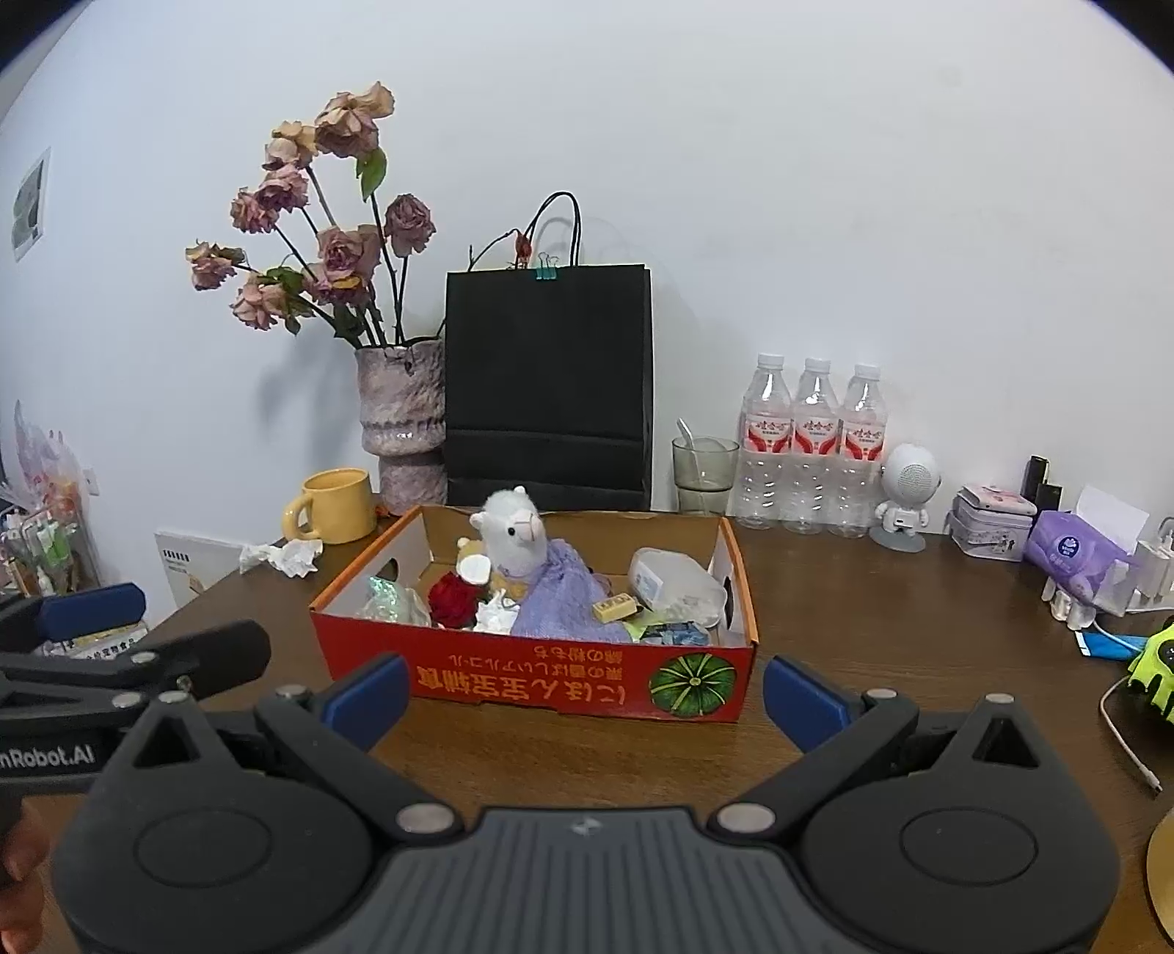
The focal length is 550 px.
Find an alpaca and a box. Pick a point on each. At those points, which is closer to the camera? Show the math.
Alpaca: at (513, 540), depth ≈ 45.0 cm
Box: at (544, 686), depth ≈ 37.2 cm
Depths: 37.2 < 45.0
Closer: box
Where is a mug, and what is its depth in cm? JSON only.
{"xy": [334, 506], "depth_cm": 64.3}
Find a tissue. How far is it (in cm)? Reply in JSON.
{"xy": [286, 554], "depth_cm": 59.6}
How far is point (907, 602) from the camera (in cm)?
51.5
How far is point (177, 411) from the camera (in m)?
0.928
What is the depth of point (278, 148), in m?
0.443
